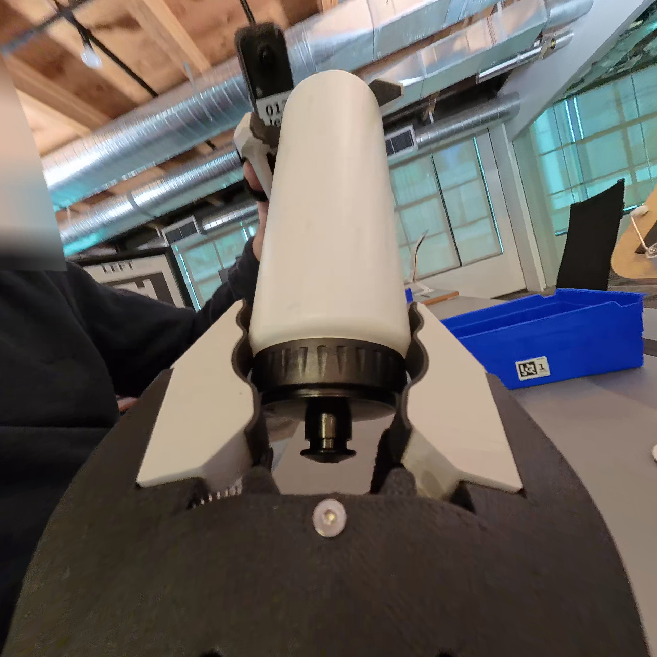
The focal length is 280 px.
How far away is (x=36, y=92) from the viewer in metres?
2.25

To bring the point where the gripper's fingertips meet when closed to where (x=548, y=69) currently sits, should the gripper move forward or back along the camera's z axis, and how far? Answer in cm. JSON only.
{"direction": "forward", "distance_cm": 312.4}

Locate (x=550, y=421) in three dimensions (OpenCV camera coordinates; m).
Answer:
(0.267, 0.112, 0.332)

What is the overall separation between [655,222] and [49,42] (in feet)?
12.39

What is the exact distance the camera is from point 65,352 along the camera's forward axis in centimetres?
29.6

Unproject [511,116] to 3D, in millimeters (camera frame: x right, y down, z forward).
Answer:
(2696, -3125, 4071)

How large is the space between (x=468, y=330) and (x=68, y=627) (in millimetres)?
662

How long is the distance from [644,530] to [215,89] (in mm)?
3280

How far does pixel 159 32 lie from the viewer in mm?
2051

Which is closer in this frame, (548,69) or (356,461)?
(356,461)

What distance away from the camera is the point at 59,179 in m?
2.73

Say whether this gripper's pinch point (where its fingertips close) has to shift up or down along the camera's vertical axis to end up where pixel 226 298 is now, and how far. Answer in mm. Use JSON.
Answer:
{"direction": "up", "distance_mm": 24}

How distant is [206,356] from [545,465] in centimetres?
9.8

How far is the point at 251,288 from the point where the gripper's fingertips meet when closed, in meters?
0.22

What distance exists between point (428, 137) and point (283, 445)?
4948 millimetres

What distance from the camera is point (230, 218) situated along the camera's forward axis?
187.14 inches

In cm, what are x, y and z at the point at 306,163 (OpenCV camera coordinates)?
(-1.1, -7.8, 13.0)

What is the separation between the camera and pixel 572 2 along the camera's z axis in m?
2.57

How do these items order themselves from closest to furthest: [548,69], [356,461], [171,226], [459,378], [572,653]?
1. [572,653]
2. [459,378]
3. [356,461]
4. [548,69]
5. [171,226]

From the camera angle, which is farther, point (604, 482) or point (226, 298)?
point (226, 298)

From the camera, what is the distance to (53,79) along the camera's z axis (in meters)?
2.41

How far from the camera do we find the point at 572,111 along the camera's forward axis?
439.3cm

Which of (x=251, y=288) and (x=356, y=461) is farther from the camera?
(x=356, y=461)

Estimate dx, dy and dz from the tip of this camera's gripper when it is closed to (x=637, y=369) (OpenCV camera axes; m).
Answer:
(0.427, 0.071, 0.229)

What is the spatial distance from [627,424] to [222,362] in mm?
410

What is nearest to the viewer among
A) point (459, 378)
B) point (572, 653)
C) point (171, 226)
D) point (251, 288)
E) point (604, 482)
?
point (572, 653)

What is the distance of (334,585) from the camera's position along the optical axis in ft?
0.14
